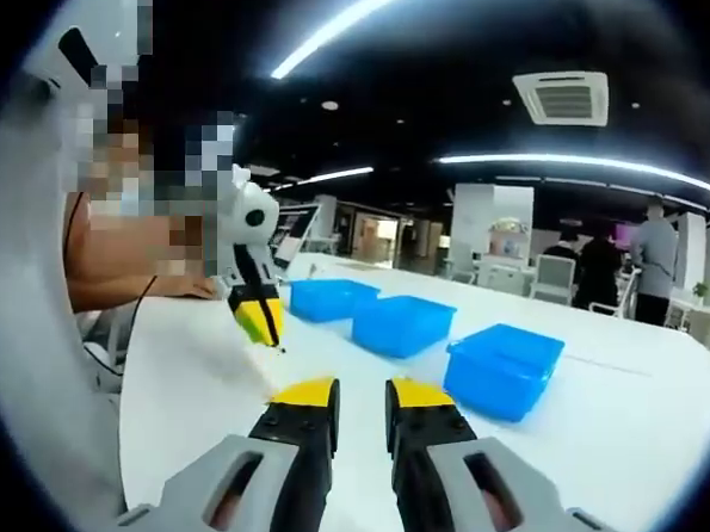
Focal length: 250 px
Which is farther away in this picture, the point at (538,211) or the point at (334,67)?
The point at (538,211), it's more distant.

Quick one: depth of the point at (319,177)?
15 feet, roughly.

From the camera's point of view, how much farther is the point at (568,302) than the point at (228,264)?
Around 5 feet, I think.

